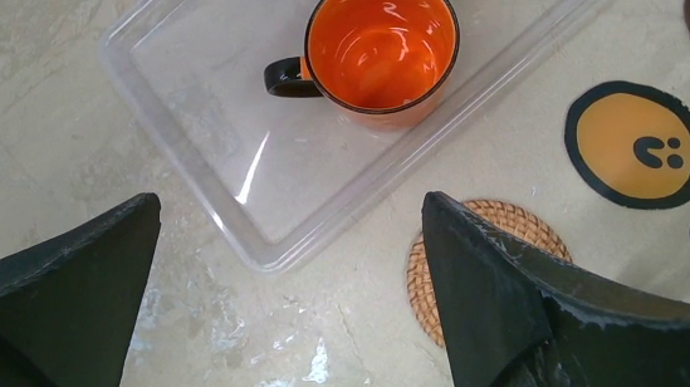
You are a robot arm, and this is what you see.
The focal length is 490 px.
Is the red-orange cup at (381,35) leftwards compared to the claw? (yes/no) No.
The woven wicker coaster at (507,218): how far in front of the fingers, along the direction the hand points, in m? Roughly 0.091 meters.
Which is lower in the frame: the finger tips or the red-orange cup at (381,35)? The finger tips.
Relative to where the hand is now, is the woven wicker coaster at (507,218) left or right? Right.
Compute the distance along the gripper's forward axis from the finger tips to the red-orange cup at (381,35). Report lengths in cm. Roughly 20.7 centimeters.
